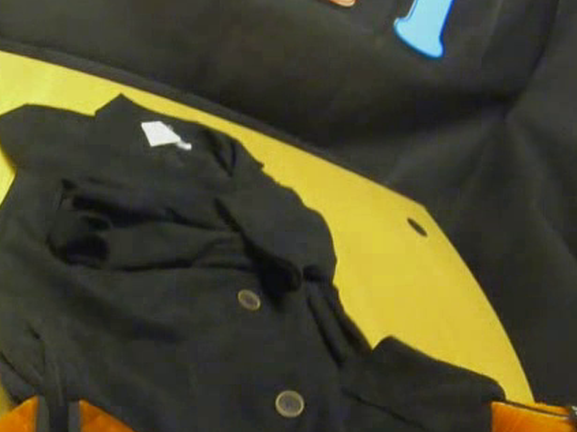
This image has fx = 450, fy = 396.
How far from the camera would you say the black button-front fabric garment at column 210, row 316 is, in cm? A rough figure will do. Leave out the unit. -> 30
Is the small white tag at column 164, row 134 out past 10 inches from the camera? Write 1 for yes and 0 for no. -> 1
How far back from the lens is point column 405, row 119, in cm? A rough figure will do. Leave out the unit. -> 102
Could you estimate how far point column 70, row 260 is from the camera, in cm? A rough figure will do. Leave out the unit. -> 25
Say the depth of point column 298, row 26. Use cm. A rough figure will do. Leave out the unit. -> 83
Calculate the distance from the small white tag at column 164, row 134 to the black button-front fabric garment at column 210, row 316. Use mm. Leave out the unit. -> 289
